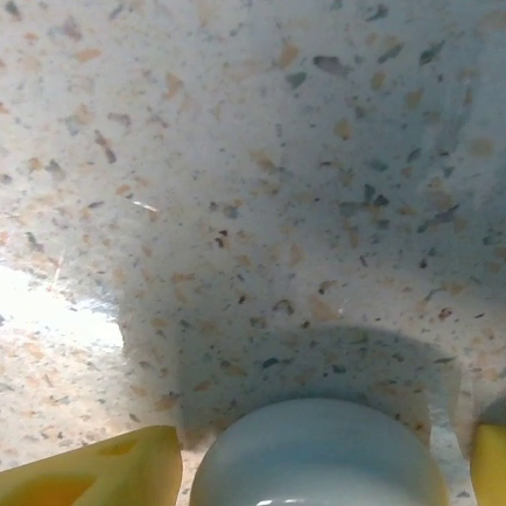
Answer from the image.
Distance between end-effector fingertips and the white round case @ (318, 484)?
2.0 centimetres

